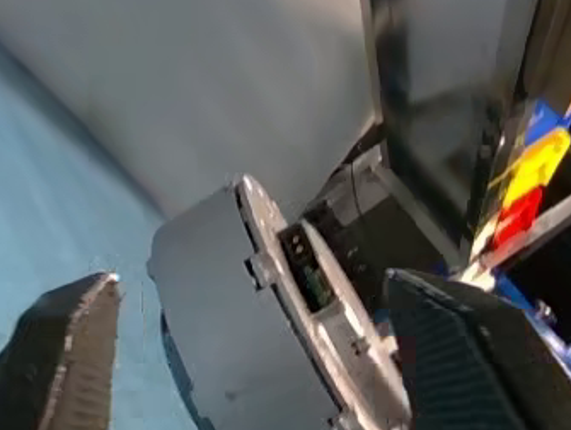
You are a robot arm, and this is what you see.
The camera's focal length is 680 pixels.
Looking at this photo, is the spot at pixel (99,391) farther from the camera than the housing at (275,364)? nope
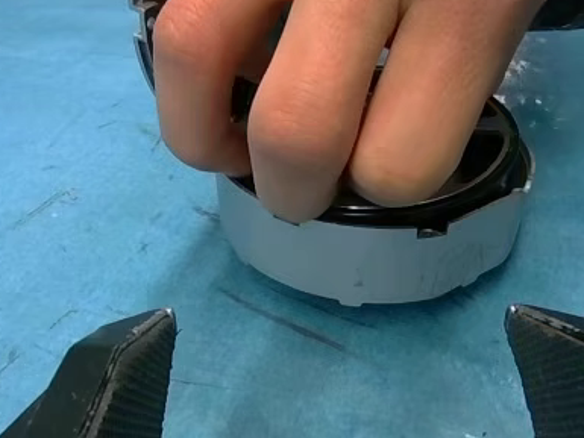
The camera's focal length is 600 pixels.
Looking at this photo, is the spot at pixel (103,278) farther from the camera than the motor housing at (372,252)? yep
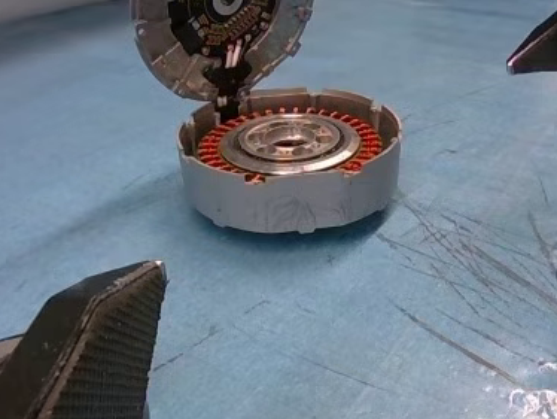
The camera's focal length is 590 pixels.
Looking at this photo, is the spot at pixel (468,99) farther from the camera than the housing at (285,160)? yep
